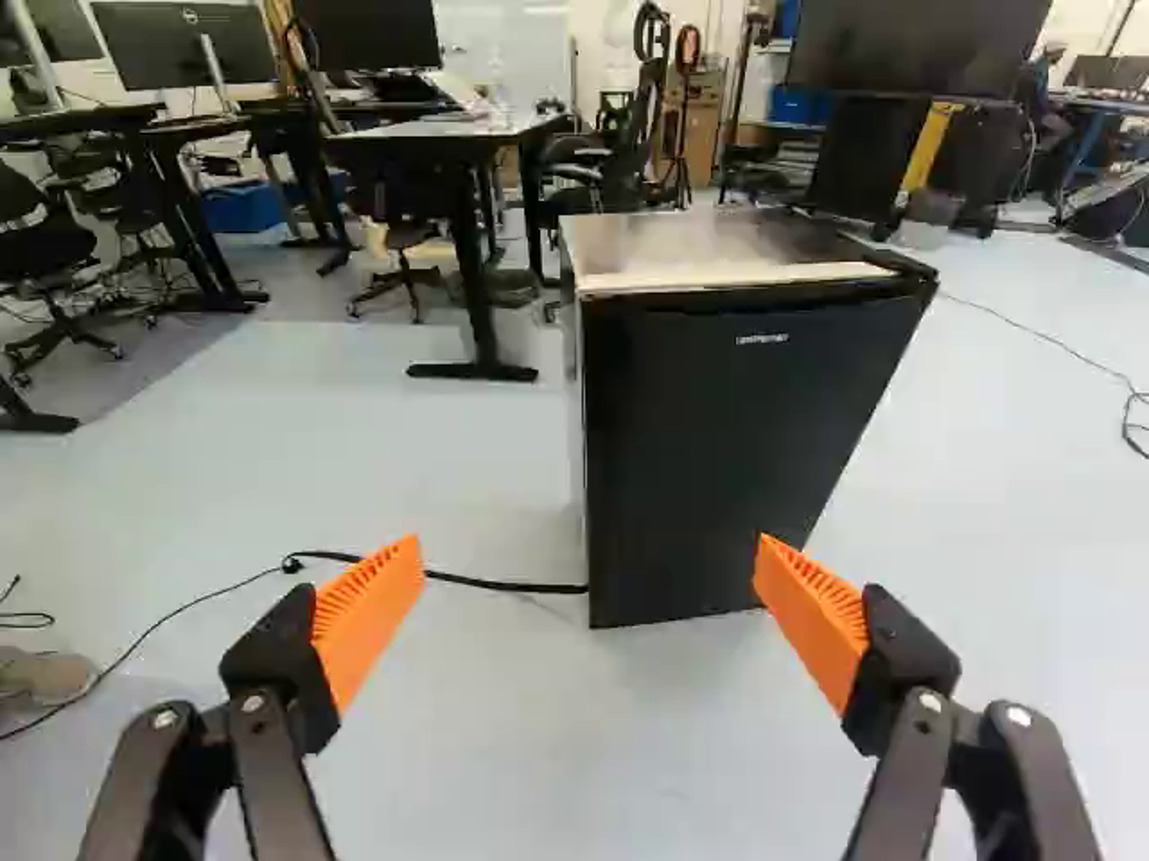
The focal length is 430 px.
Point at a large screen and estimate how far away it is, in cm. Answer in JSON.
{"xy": [916, 38], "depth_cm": 236.4}
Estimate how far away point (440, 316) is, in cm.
228.5
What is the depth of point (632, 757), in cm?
75.2
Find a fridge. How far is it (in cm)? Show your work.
Pixel: (754, 431)
Edges: (579, 422), (880, 401)
Size in pixels = √((880 - 579)² + (422 - 401)²) = 302 px
True size ≈ 46.7 cm
Distance from the camera = focal length × true size / size in pixels = 430 × 46.7 / 302 = 66.5 cm
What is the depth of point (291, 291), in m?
2.60
